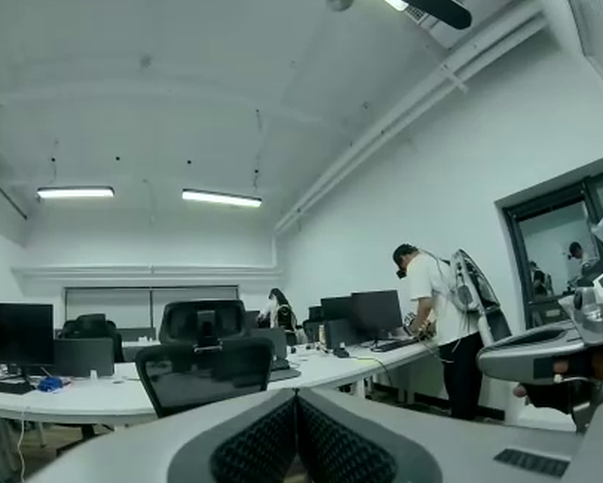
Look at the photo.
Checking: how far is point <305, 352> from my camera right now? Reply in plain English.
Point <305, 352> lies at roughly 1.69 metres from the camera.

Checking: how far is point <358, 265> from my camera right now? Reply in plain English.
Point <358, 265> lies at roughly 3.02 metres from the camera.

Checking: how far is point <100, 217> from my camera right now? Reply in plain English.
Point <100, 217> lies at roughly 3.43 metres from the camera.

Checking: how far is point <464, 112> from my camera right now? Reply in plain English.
Point <464, 112> lies at roughly 1.87 metres from the camera.

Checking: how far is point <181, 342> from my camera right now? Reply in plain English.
Point <181, 342> lies at roughly 0.67 metres from the camera.

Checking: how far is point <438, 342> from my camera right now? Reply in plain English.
Point <438, 342> lies at roughly 1.35 metres from the camera.

